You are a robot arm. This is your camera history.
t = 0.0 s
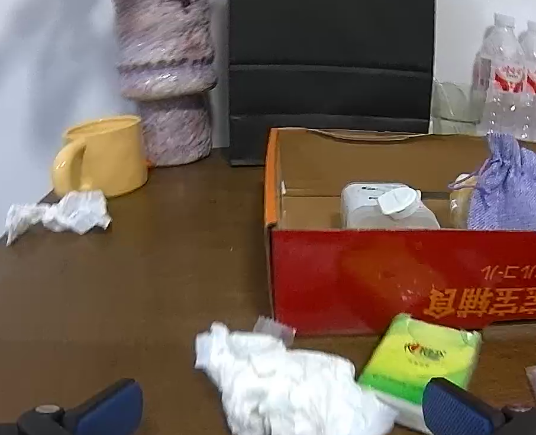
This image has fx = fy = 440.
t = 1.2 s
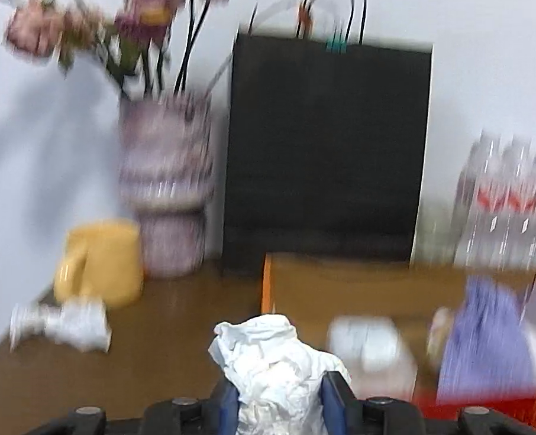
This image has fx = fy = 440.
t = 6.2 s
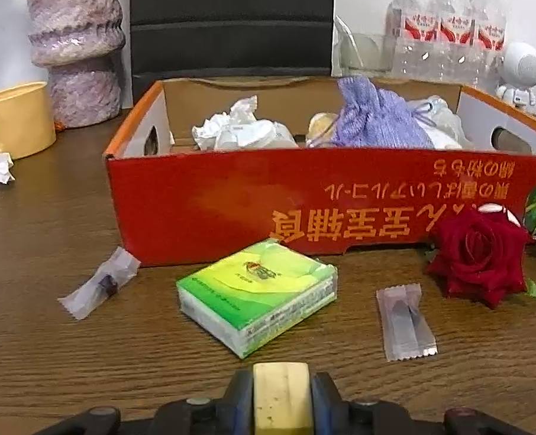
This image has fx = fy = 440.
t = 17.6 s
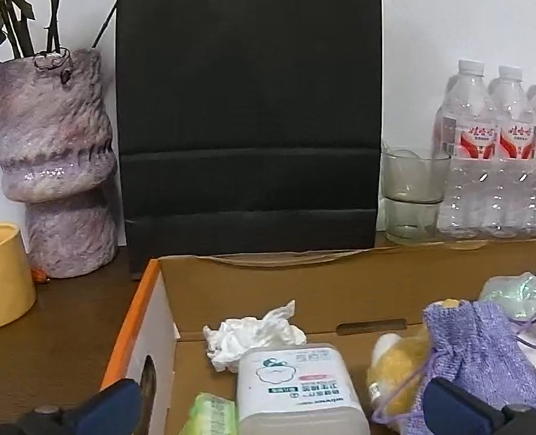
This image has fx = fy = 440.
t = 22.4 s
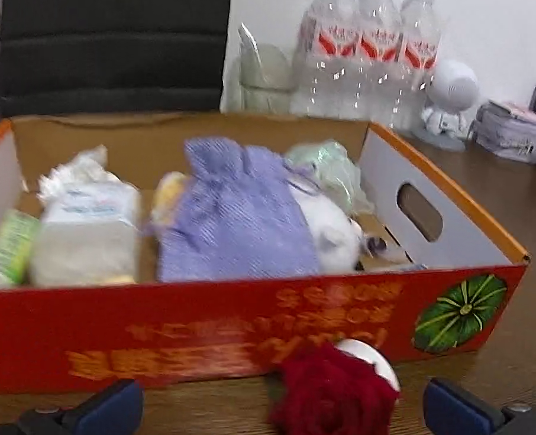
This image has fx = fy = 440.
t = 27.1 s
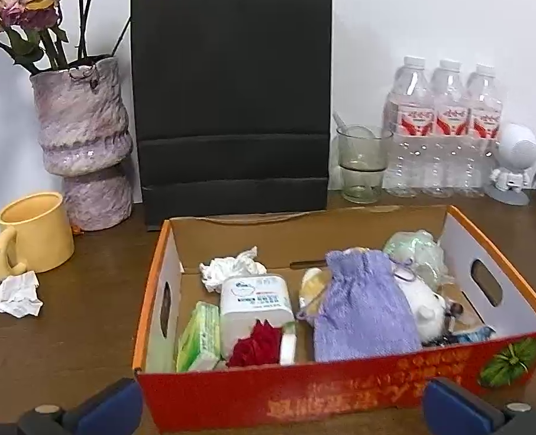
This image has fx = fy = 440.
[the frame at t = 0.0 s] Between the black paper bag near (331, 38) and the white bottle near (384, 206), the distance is 29 centimeters.
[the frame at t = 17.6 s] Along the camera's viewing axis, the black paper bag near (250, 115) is 41 centimeters out.
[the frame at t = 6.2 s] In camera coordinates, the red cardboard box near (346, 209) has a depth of 25 centimeters.
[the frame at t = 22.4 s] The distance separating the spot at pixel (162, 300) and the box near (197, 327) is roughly 2 centimeters.
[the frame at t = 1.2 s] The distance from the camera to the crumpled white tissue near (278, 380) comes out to 14 centimeters.
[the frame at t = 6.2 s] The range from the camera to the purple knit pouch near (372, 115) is 32 centimeters.
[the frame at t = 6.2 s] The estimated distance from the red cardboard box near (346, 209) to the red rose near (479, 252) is 8 centimeters.
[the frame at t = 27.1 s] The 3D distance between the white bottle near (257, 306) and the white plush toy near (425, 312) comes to 15 centimeters.
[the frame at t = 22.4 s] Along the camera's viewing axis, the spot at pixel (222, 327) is 18 centimeters out.
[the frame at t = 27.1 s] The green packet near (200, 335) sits 34 centimeters from the camera.
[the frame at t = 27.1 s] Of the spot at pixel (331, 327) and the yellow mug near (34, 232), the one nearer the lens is the spot at pixel (331, 327).
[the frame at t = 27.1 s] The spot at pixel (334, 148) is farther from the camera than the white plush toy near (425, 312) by 34 centimeters.
